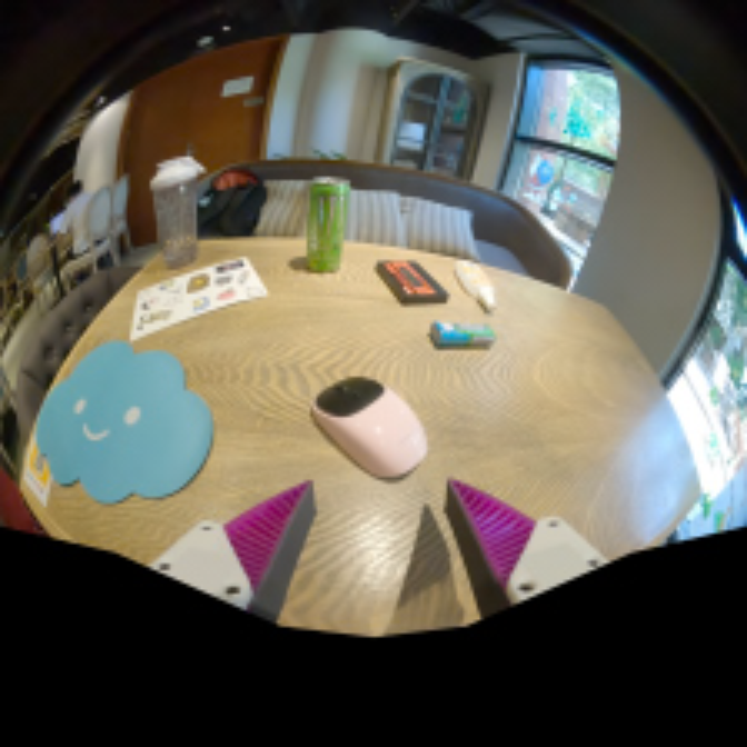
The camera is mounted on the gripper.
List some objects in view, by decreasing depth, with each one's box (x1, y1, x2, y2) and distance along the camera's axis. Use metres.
- striped cushion: [400, 197, 480, 260]; 1.101 m
- striped cushion: [253, 180, 310, 237]; 1.089 m
- striped cushion: [347, 190, 407, 247]; 1.077 m
- black backpack: [197, 170, 267, 237]; 1.021 m
- black and orange box: [377, 260, 450, 303]; 0.432 m
- white sticker sheet: [130, 257, 267, 340]; 0.358 m
- green can: [307, 177, 350, 273]; 0.356 m
- blue battery pack: [430, 320, 497, 347]; 0.341 m
- clear plastic tumbler: [150, 157, 203, 270]; 0.310 m
- pink computer mouse: [313, 377, 427, 477]; 0.230 m

